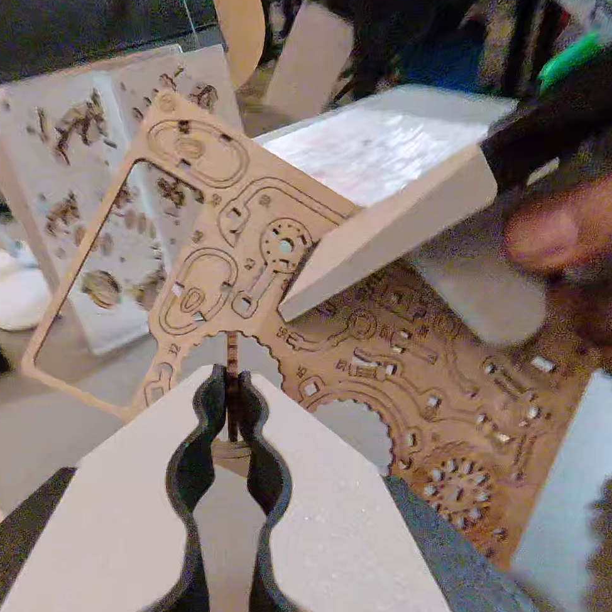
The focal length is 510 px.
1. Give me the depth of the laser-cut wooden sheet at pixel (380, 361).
Close to 6.4 inches.
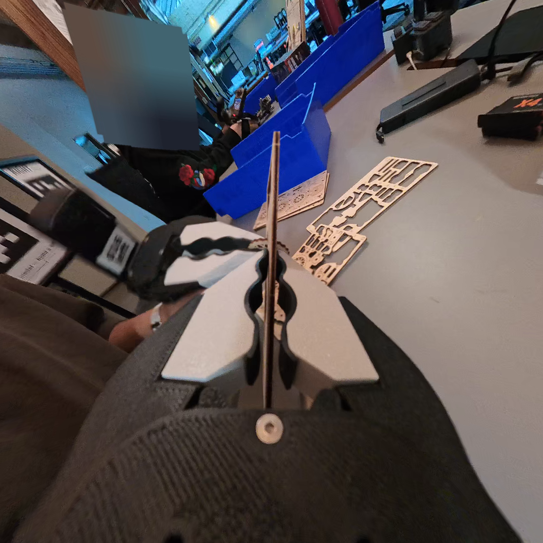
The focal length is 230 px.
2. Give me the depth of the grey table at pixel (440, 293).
Close to 7.7 inches.
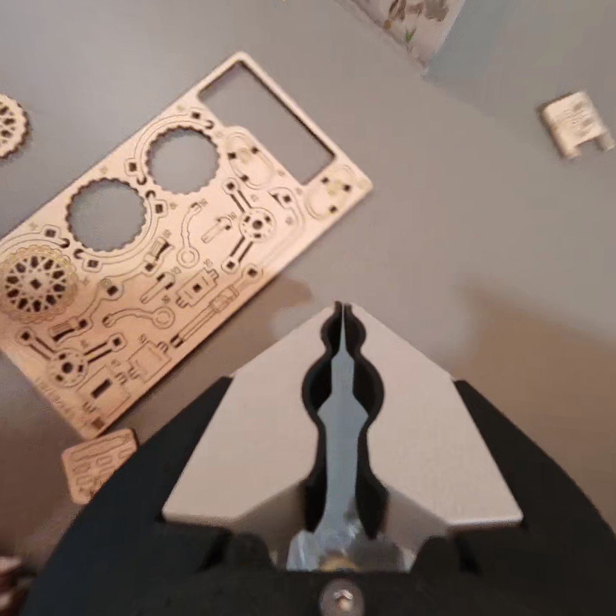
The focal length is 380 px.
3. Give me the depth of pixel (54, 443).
Close to 6.5 inches.
